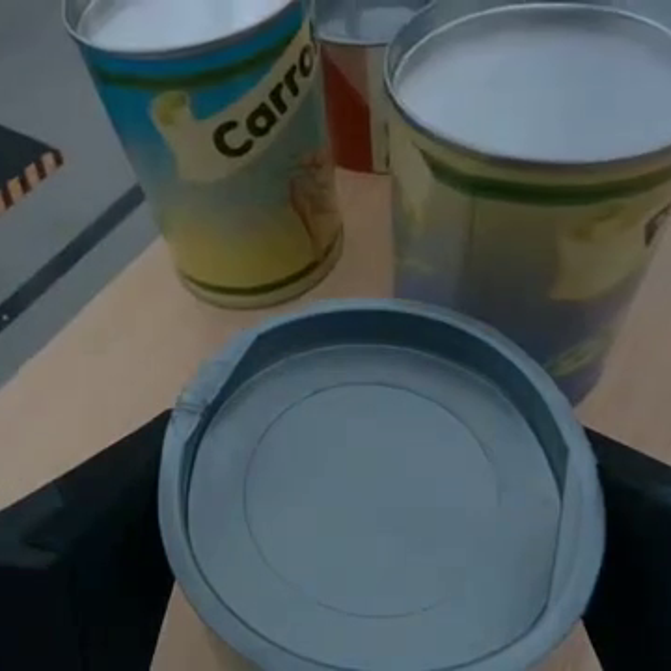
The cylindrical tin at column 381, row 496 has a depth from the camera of 8.9 centimeters.
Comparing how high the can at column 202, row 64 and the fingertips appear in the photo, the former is higher.
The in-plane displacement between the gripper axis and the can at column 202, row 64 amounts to 3.9 centimeters left and 6.9 centimeters up.
